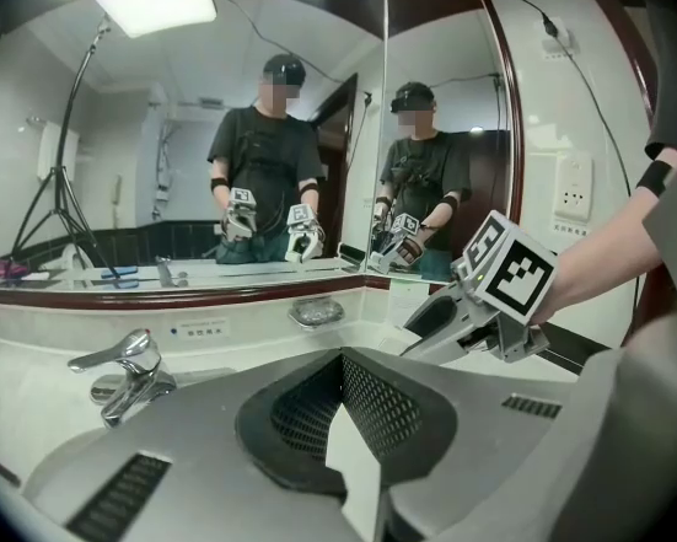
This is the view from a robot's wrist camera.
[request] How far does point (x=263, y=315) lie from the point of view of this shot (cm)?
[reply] About 35 cm.
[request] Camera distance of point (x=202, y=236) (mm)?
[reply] About 1961 mm.
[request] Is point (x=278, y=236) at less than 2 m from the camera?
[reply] Yep.
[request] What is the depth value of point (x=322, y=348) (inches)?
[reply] About 15 in.
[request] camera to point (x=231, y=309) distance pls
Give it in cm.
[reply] About 32 cm.
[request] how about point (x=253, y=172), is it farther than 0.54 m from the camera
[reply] Yep.
